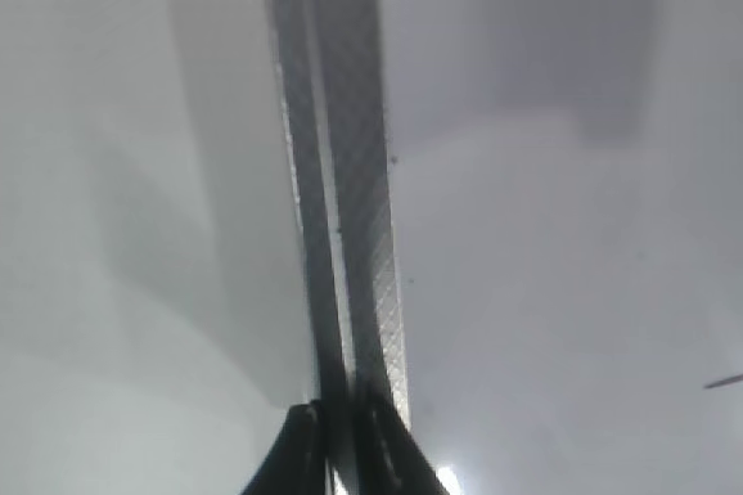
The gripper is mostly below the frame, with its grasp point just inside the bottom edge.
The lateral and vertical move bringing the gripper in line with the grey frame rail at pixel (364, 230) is 0.3 centimeters right and 4.4 centimeters up.
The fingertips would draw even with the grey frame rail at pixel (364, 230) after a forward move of 1.3 centimeters.
